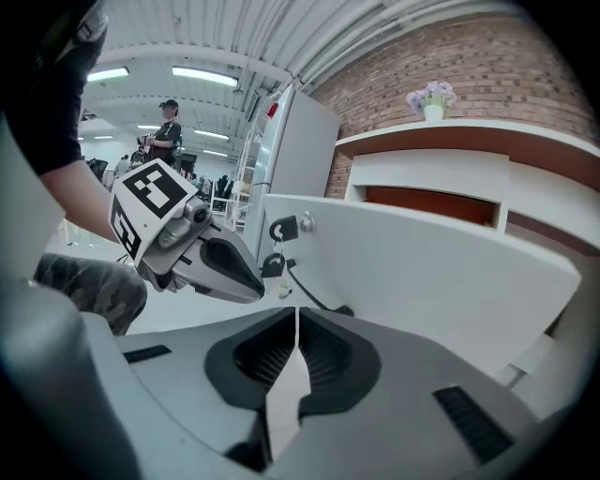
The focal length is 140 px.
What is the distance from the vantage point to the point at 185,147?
14.404 feet

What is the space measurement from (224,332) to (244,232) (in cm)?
144.1

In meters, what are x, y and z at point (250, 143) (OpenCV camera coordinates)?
(-0.749, -1.479, 1.922)

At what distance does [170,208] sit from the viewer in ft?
0.384

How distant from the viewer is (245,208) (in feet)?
7.245

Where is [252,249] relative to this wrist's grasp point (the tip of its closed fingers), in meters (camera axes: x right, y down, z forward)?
(-0.366, 0.039, 1.009)

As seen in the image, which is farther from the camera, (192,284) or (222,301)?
(222,301)

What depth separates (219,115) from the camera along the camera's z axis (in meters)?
3.236

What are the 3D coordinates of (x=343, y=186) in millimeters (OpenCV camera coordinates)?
(380, -445, 1138)

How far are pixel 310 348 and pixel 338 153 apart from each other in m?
1.469

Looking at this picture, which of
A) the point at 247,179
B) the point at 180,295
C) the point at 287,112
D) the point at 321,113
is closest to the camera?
the point at 180,295

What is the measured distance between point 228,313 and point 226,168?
260.82 inches

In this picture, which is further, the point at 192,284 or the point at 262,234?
the point at 262,234

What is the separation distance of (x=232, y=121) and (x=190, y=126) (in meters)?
1.950

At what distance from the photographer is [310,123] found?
97.5 cm

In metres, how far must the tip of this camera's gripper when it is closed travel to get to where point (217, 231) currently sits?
0.143

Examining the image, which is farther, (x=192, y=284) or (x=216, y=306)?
(x=216, y=306)

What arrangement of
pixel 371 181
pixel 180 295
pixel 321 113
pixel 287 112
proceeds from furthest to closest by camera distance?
pixel 321 113
pixel 287 112
pixel 180 295
pixel 371 181

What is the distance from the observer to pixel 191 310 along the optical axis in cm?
55.3

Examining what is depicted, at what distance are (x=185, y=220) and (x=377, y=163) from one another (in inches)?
14.37

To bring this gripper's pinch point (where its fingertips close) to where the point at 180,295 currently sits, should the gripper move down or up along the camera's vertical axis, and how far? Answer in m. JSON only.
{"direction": "down", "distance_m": 0.258}

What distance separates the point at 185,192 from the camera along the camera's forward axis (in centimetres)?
13.5

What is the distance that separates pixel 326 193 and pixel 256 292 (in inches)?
51.24

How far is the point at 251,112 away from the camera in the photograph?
104.60 inches

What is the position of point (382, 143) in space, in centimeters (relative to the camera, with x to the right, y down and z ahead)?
(16.8, -19.1, 23.2)

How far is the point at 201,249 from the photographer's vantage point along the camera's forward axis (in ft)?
0.492

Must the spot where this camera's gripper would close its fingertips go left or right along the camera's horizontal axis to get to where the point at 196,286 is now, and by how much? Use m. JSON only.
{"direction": "left", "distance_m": 0.106}
